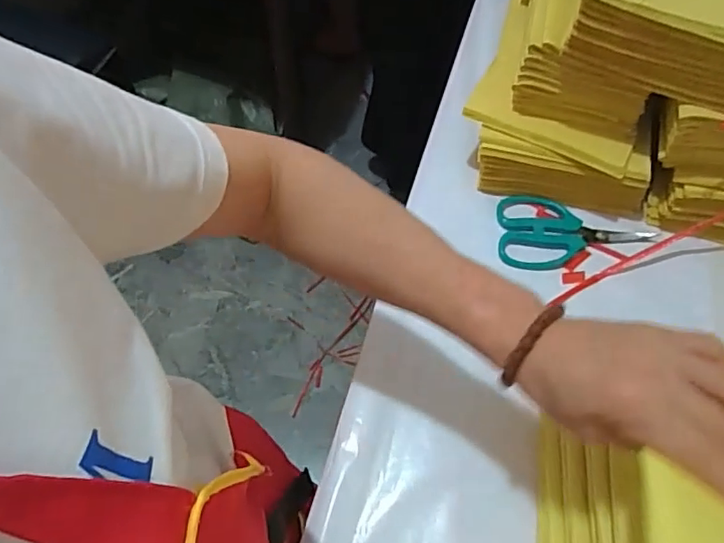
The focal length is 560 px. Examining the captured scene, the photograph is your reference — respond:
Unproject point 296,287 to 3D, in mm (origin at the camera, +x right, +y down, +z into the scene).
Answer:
(-184, 44, 1556)

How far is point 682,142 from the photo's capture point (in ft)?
1.60

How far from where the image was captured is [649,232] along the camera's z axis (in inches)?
22.05

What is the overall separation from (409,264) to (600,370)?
11.8cm

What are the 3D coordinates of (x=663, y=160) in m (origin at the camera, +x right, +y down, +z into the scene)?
(0.282, -0.104, 0.521)

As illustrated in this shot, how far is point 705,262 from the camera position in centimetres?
52.8

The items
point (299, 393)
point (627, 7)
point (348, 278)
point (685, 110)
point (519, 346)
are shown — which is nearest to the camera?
point (519, 346)

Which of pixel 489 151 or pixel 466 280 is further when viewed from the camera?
pixel 489 151

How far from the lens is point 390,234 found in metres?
0.34

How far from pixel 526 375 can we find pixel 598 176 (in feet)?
0.99

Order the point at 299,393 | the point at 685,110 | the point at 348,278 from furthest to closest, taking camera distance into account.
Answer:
the point at 299,393 → the point at 685,110 → the point at 348,278

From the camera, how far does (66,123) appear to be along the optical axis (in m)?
0.21

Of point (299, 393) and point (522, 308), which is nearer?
point (522, 308)

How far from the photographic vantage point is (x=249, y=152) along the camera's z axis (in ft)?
1.09

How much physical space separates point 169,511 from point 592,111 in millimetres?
490

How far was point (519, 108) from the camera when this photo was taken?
54.5 centimetres

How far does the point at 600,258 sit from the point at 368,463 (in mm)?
298

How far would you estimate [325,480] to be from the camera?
1.473ft

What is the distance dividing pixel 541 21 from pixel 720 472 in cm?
49.2

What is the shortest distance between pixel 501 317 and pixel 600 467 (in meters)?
0.14

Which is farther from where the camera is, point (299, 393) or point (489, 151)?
point (299, 393)

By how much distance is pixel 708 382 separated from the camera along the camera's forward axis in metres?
0.28

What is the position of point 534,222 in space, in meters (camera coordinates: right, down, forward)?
(0.174, -0.049, 0.561)
